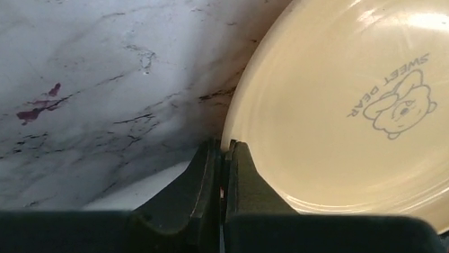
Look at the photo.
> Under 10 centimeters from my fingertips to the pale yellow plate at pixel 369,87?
yes
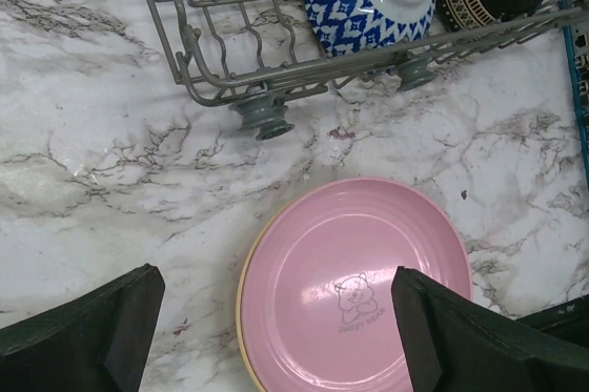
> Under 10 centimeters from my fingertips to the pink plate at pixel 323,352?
no
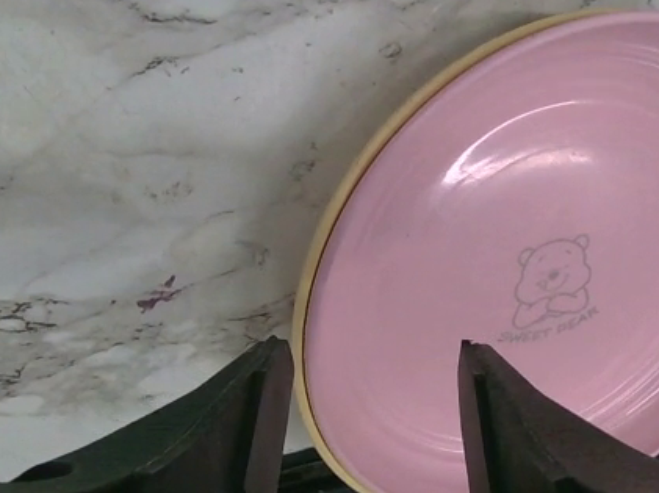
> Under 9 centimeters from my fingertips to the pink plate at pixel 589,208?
no
